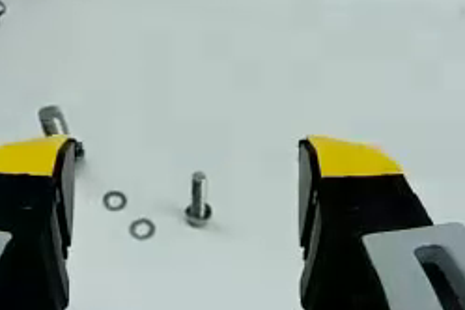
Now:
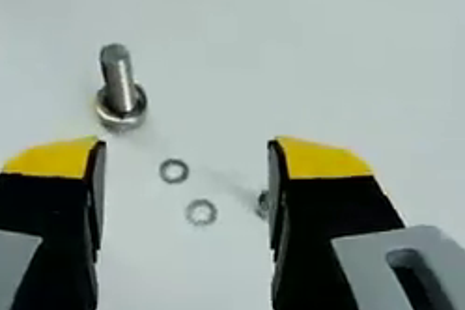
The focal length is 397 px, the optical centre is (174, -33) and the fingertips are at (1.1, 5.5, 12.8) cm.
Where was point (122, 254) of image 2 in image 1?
[80, 268]
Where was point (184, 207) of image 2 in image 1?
[127, 226]
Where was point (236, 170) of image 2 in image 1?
[168, 195]
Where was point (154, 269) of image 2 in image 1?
[112, 278]
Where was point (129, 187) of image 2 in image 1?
[80, 212]
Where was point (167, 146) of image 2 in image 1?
[106, 183]
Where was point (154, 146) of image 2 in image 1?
[94, 183]
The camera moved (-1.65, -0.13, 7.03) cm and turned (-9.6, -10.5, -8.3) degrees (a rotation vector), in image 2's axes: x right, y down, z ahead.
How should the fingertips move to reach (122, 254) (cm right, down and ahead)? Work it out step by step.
Match in image 1: (80, 268)
Lens distortion: too large to triangulate
Depth ~ 18.3 cm
Right of the camera ~ -3.1 cm
Down from the camera ~ 16.6 cm
Offset = (right, down, depth) - fingertips = (-3.1, 16.6, 18.3) - (1.1, 5.5, 12.8) = (-4.2, 11.1, 5.5) cm
Is that point where the fingertips would close? no
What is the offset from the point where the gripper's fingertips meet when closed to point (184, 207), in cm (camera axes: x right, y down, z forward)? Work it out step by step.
Match in image 1: (127, 226)
Lens distortion: too large to triangulate
Depth ~ 21.2 cm
Right of the camera ~ 0.6 cm
Down from the camera ~ 14.8 cm
Offset = (right, down, depth) - fingertips = (0.6, 14.8, 21.2) - (1.1, 5.5, 12.8) = (-0.5, 9.3, 8.4) cm
Is that point where the fingertips would close? no
